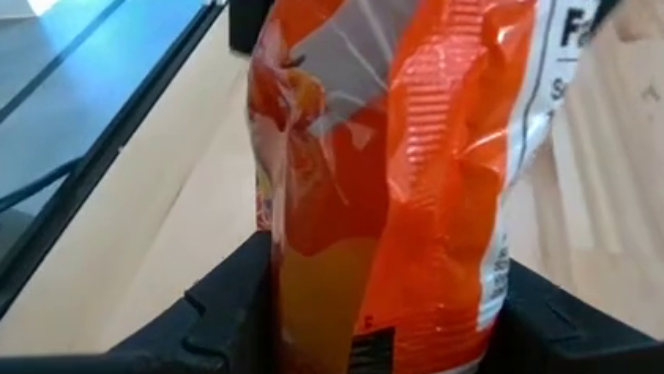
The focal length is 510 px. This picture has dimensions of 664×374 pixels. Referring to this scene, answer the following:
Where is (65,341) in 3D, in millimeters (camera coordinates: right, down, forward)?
(-109, 63, 204)

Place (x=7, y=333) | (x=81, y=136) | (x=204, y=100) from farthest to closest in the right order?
(x=81, y=136), (x=204, y=100), (x=7, y=333)

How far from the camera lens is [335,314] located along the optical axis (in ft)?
0.225

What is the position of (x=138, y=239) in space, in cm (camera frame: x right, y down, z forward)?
(-9.2, 2.5, 23.9)

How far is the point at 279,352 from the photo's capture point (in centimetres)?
8.0

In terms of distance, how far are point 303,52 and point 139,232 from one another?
0.664ft

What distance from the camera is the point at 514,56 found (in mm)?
60

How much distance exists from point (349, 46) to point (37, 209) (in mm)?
248

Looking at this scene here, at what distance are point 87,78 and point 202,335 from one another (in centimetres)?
242.2

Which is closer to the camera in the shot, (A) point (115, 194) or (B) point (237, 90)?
(A) point (115, 194)

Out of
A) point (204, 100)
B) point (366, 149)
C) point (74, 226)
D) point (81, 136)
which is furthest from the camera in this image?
point (81, 136)

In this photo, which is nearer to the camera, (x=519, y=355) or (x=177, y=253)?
(x=519, y=355)

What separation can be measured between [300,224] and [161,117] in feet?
0.866

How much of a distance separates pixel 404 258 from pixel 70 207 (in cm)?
24.4

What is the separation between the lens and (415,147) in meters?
0.060

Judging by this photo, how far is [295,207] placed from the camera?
0.068m

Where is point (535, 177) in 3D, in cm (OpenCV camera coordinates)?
(9.1, -0.4, 23.3)

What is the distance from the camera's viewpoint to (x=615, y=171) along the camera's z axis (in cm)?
22.9

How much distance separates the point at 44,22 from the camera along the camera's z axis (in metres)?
2.707

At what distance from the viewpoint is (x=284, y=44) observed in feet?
0.218

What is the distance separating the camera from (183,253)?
22.9 centimetres

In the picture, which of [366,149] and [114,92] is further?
[114,92]

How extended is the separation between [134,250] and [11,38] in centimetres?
300.8
